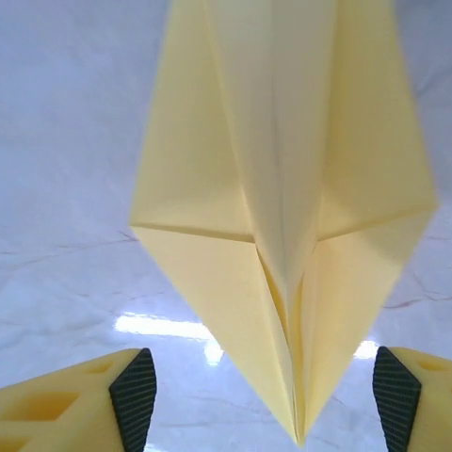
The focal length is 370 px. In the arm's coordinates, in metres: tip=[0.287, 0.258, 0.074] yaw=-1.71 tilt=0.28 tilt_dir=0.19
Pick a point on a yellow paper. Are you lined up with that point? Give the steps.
Yellow paper: pixel (284, 206)
Spot straight below the gripper: (278, 275)
Gap right in the image ≈ 0.003 m
Gap up in the image ≈ 0.031 m
Image right, in the arm's axes = (cos(yaw), sin(yaw)) = (cos(-1.71), sin(-1.71)) = (-0.139, -0.990)
Image up, in the arm's axes = (-sin(yaw), cos(yaw)) = (0.990, -0.139)
Move = gap right · image right + gap up · image up = 0.003 · (-0.139, -0.990) + 0.031 · (0.990, -0.139) = (0.030, -0.007) m
New position = tip + move = (0.287, 0.258) + (0.030, -0.007) = (0.317, 0.251) m
Length of the move = √(0.030² + (-0.007)²) = 0.031 m
Lined up (within 0.02 m)? 0.031 ≥ 0.02, so no
